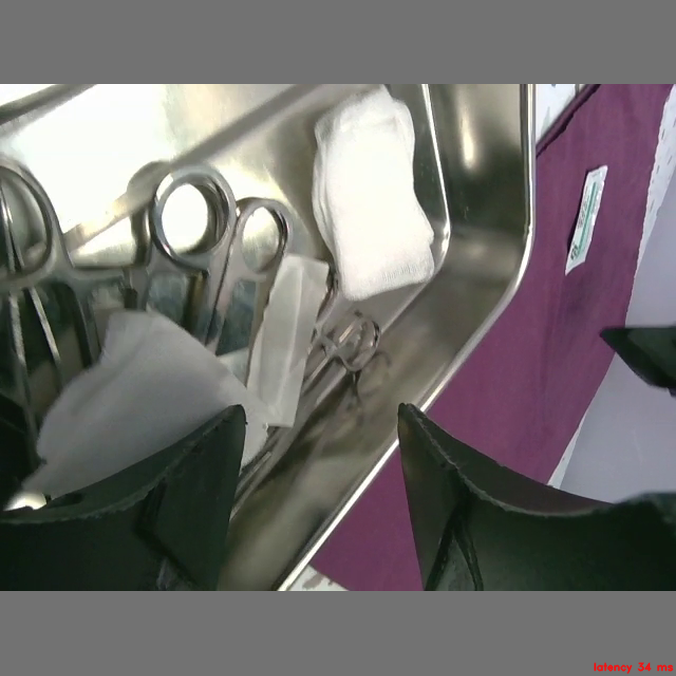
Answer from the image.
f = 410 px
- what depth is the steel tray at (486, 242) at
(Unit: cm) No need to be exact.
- ~22 cm
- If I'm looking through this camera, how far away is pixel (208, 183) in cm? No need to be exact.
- ~13 cm
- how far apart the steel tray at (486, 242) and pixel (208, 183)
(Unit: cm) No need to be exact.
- ~15 cm
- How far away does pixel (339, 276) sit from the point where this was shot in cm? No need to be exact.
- ~17 cm
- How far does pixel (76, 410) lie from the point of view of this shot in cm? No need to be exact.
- ~11 cm
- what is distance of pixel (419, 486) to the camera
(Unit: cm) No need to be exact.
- ~11 cm
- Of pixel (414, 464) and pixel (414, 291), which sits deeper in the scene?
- pixel (414, 291)
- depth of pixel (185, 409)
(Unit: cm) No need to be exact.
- ~13 cm
